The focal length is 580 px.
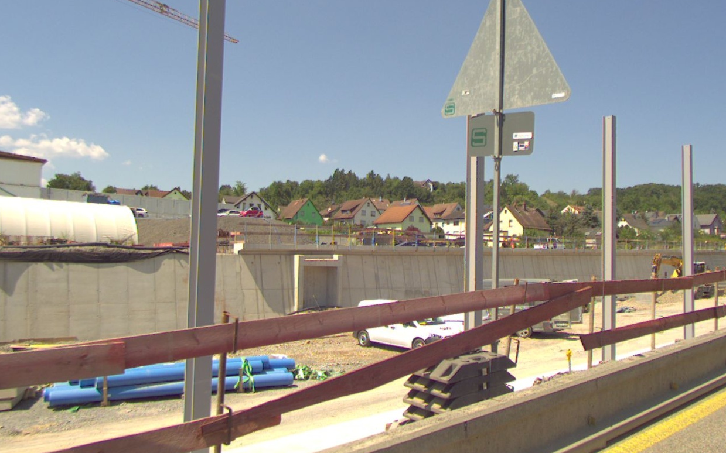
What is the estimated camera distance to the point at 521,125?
4.59 meters

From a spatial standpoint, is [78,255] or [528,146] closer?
[528,146]

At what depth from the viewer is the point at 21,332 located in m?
23.4

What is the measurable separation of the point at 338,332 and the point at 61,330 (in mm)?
14489

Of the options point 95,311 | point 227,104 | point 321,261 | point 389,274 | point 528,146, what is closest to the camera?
point 528,146

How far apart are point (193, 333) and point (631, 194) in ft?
70.0

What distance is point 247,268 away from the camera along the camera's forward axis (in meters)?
31.2

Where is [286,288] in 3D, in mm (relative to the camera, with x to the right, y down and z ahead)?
(-4336, 3358, 32616)

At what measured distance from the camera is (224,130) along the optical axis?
6.44 m

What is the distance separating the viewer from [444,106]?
201 inches

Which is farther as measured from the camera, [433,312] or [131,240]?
[131,240]

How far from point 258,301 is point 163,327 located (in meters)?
5.48

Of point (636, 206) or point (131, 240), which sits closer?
point (636, 206)

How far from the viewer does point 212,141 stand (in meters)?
6.47

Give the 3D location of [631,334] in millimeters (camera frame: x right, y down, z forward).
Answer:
(12230, 4753, 26859)

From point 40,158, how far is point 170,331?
5147 cm

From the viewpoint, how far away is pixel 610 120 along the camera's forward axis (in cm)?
1340

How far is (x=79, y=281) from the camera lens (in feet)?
83.1

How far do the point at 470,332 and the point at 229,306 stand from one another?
12.9 metres

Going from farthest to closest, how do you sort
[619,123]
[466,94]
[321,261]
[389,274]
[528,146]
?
[389,274] → [321,261] → [619,123] → [466,94] → [528,146]

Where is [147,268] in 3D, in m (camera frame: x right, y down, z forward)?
(-10.29, 1.93, 27.53)

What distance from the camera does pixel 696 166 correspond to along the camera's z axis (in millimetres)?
16725

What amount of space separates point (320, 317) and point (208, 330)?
261 inches
